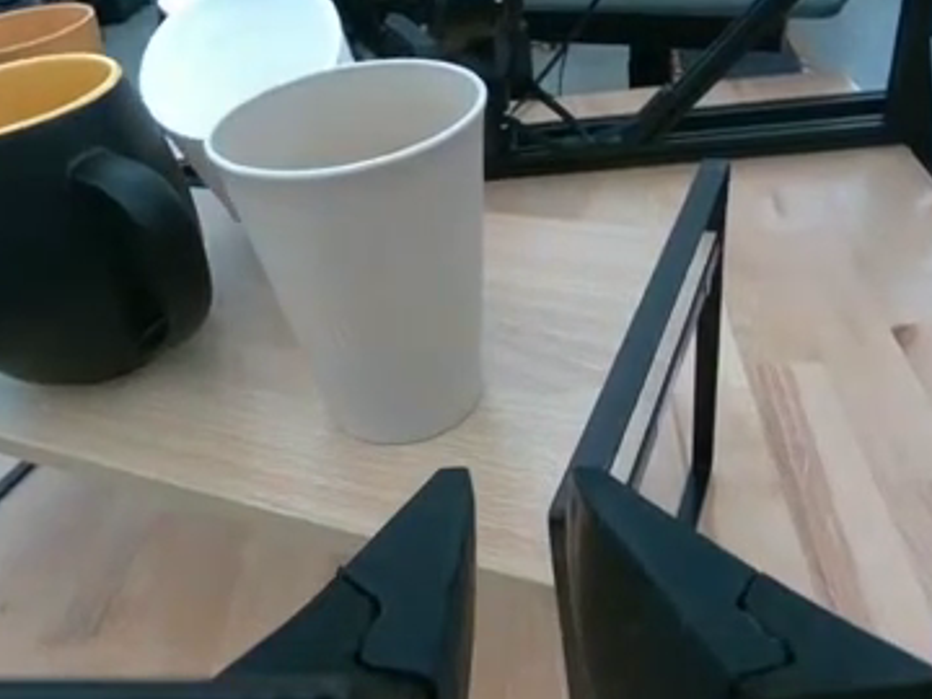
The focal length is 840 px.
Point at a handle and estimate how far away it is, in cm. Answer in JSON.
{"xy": [164, 252], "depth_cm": 27.4}
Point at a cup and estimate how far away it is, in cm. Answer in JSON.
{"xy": [366, 110], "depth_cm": 27.0}
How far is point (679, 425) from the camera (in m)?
0.482
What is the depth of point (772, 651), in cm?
6.1
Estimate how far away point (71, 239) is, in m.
0.280
